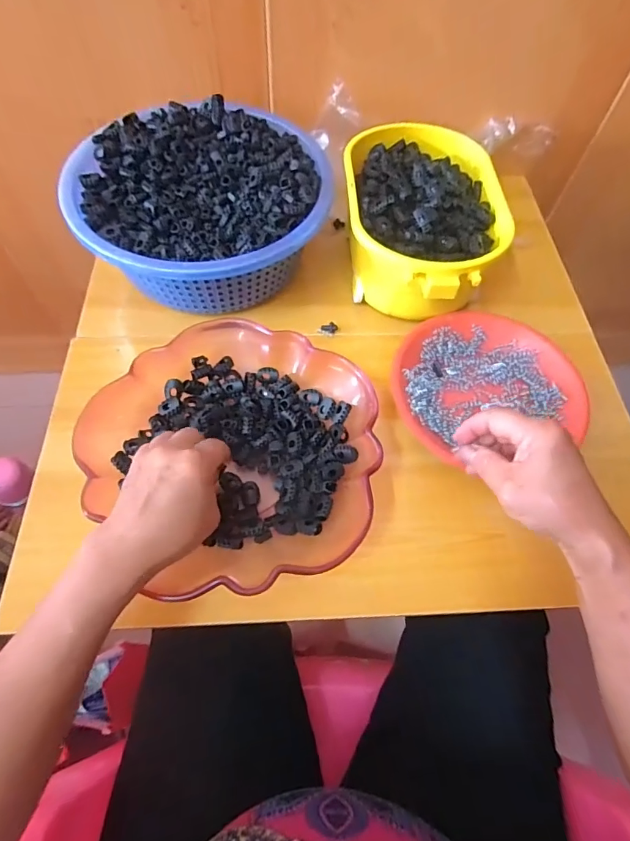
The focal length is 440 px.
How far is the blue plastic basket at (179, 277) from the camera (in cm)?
50.0
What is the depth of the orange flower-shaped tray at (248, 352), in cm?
39.4
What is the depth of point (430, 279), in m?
0.469
